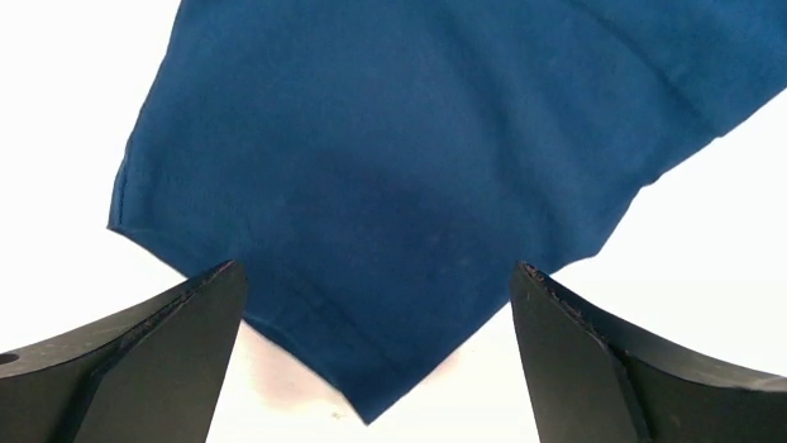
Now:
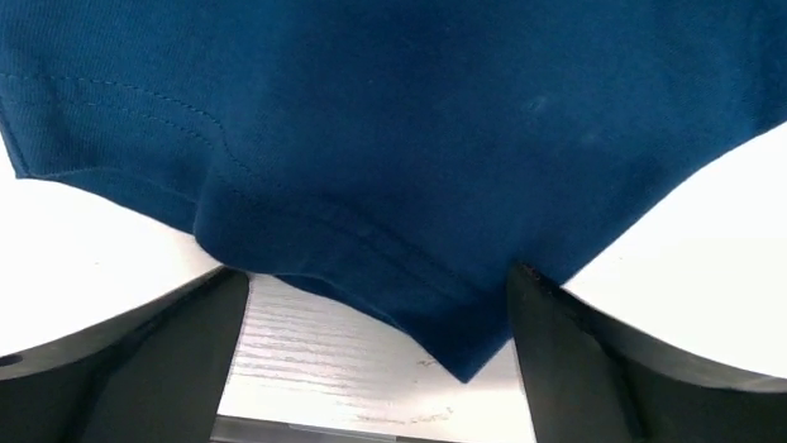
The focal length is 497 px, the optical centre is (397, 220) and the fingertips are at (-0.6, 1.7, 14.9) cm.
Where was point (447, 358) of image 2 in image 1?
[359, 404]
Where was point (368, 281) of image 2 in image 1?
[312, 338]
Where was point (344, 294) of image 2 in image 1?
[293, 345]
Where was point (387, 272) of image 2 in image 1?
[326, 334]
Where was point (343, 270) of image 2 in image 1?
[298, 327]
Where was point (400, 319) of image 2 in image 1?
[330, 369]
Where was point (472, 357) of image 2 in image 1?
[376, 405]
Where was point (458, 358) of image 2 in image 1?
[367, 404]
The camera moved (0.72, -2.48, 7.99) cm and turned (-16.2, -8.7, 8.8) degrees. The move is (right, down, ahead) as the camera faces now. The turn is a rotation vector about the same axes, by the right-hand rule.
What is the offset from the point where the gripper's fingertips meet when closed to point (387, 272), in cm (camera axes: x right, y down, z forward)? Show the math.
Same point in image 1: (326, 334)
Lens distortion: small
Corrected for the turn = (326, 334) rotated by (16.2, 8.7, -8.8) degrees = (410, 195)
Disparity in y = 195 − 272 = -77 px
Pixels from centre = 195 − 220 = -25 px
Depth = (focal length × move down − pixels from centre × move ahead) / disparity = (497 × (-2.48) − (-25) × 7.99) / (-77) = (-1232.56 − (-199.75)) / (-77) = -1032.81 / (-77) = 13.4 cm
Right of the camera = (x − centre x) × depth / focal length = (387 − 397) × 13.4 / 497 = -0.3 cm
Down from the camera = (y − centre y) × depth / focal length = (272 − 220) × 13.4 / 497 = 1.4 cm
Offset = (right, down, depth) − fingertips = (-0.3, 1.4, 13.4) − (-0.6, 1.7, 14.9) = (0.3, -0.3, -1.5) cm
Between the fingers? maybe
